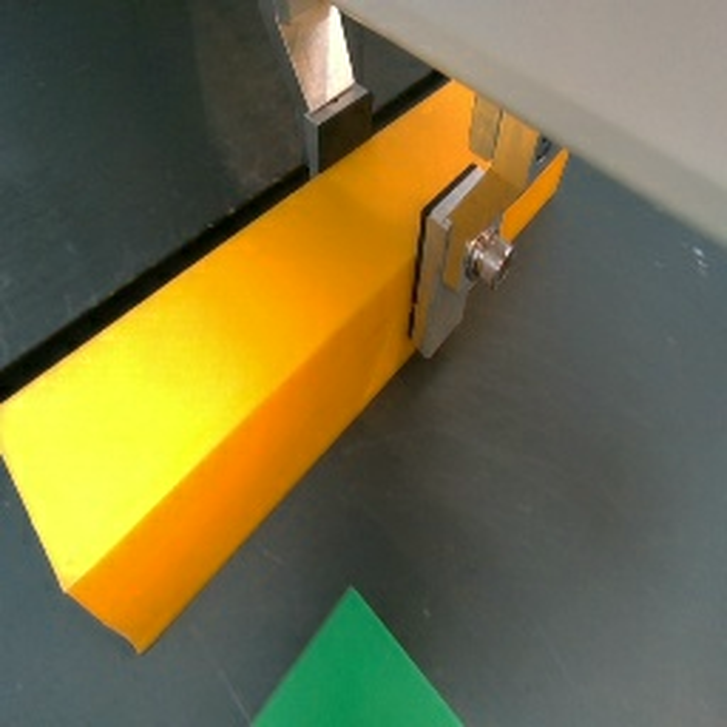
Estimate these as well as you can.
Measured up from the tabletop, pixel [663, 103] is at 90 millimeters.
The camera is 113 millimeters above the tabletop.
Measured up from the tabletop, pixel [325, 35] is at 60 millimeters.
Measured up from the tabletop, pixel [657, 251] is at 0 millimeters.
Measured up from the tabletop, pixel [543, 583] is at 0 millimeters.
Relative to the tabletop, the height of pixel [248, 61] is 34 millimeters.
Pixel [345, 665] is 30 millimeters above the tabletop.
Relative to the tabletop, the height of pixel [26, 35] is 54 millimeters.
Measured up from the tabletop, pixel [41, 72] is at 48 millimeters.
